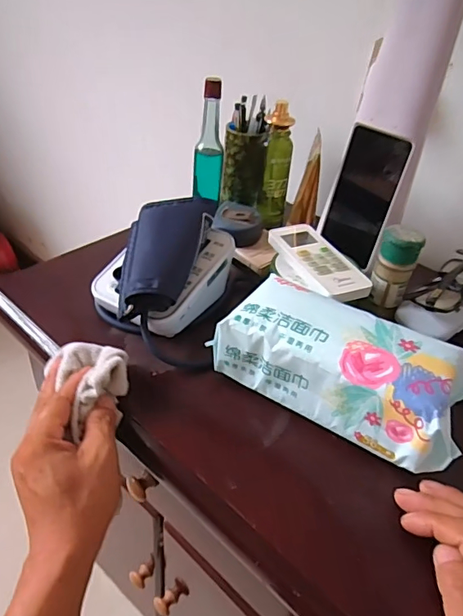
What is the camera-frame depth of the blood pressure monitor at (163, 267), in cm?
48.4
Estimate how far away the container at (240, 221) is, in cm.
60.5
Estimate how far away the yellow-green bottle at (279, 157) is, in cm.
62.3
